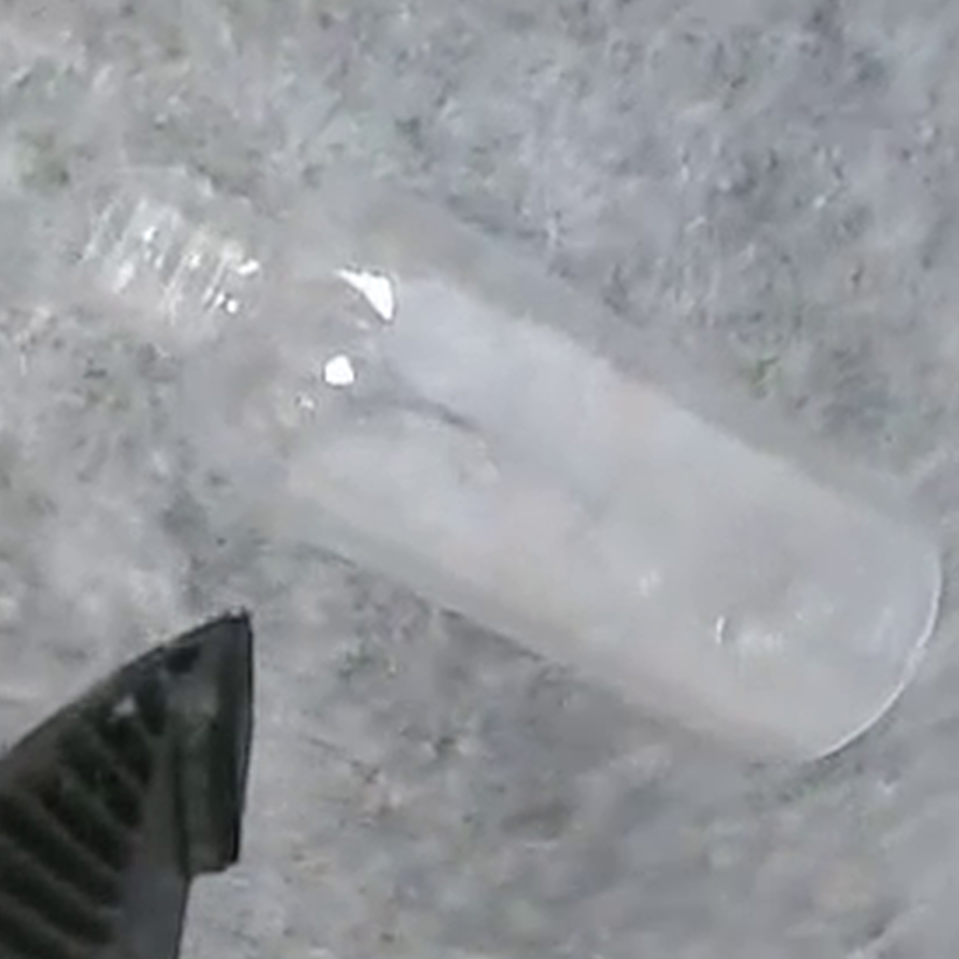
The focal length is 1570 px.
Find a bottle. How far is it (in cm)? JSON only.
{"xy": [425, 414], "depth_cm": 21.3}
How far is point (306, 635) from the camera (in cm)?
21.5
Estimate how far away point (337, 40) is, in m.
0.198
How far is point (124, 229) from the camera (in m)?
0.194
